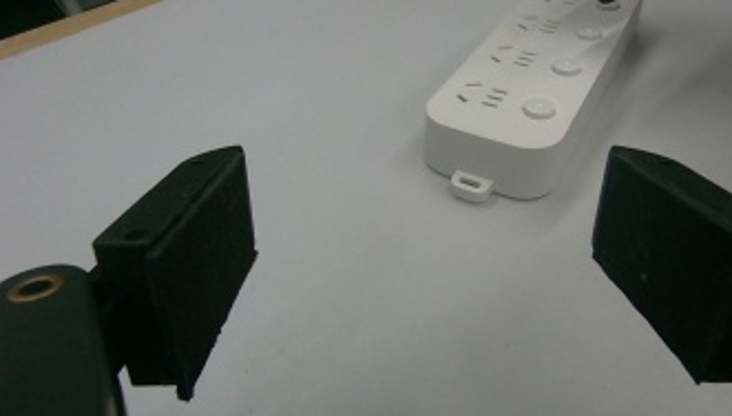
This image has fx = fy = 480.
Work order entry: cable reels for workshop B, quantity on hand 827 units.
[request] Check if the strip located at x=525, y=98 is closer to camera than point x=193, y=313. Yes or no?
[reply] no
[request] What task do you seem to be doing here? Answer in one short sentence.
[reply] I seem to be reaching toward a power strip on a table, perhaps to pick it up or use it.
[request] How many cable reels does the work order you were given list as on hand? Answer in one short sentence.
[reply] The work order lists 827 units on hand.
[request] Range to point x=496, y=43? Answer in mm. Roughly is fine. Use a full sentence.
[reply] The camera is separated from point x=496, y=43 by 273 millimetres.
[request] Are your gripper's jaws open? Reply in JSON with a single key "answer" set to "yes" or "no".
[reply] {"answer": "yes"}
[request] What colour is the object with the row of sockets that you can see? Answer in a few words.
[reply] It is white.
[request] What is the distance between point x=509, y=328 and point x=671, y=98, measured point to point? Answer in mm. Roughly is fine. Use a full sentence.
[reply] The estimated distance from point x=671, y=98 to point x=509, y=328 is 188 millimetres.
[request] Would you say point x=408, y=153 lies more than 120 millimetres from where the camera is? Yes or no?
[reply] yes
